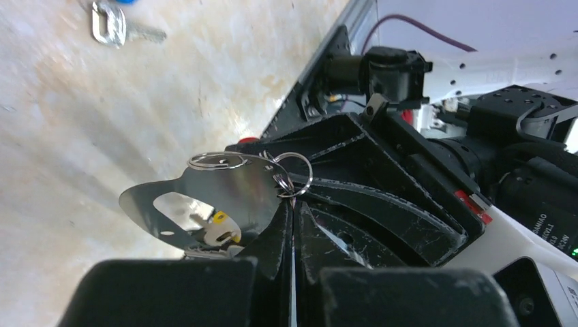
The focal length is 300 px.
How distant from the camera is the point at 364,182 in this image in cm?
16.4

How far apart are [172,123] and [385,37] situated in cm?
63.0

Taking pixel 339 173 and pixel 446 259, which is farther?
pixel 339 173

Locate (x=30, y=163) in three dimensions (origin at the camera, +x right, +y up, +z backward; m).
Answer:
(-0.147, 0.000, -0.163)

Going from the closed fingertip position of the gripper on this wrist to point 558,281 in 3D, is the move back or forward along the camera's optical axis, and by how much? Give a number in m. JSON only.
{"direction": "back", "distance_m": 0.031}

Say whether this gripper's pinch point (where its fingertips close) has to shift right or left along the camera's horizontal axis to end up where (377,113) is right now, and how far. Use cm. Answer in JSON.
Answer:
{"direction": "right", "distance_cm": 5.1}

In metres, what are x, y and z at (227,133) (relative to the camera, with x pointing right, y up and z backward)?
(-0.068, 0.031, -0.303)

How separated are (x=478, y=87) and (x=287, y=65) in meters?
0.251

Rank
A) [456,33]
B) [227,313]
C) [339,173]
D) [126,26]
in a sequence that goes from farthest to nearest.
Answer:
[456,33]
[126,26]
[339,173]
[227,313]

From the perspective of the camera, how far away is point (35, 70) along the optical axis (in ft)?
0.518

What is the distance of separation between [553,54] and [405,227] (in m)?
0.383

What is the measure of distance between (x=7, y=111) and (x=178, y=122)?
0.109m

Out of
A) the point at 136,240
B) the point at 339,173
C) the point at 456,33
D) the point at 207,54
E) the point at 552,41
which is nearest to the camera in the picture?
the point at 339,173

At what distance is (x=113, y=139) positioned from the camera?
201 millimetres

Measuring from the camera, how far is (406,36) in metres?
0.686

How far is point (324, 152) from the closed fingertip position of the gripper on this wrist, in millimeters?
36

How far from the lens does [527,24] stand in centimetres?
56.5

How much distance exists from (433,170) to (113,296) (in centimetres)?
15.3

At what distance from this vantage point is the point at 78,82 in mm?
177

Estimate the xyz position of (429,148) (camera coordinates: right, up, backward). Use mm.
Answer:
(74, 8, -161)

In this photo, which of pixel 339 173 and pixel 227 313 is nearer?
pixel 227 313

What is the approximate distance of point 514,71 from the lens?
1.213 feet

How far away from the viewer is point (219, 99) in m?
0.285

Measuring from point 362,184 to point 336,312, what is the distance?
0.135m

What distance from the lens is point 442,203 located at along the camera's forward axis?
0.477 ft

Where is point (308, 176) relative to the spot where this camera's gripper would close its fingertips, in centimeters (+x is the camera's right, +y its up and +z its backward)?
(0.8, 1.2, -0.4)

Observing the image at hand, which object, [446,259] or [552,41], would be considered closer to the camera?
[446,259]
